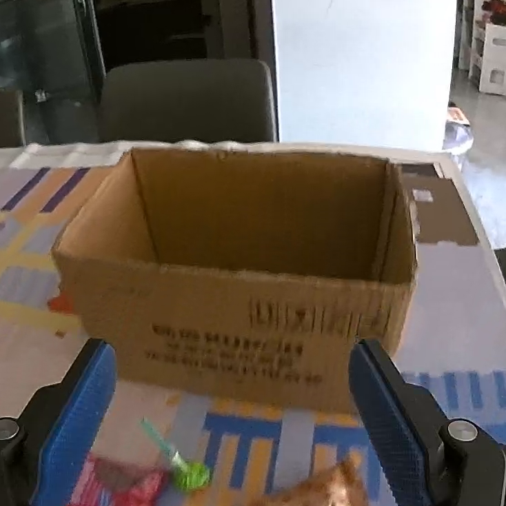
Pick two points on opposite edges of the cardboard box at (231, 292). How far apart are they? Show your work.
Physical size ≈ 19.9 cm
Opposite edges: (223, 396), (244, 152)
Size in the image = √((244 - 223)² + (396 - 152)²) = 245 px
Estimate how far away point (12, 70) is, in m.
1.734
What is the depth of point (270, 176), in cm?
35.4
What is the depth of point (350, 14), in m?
1.183
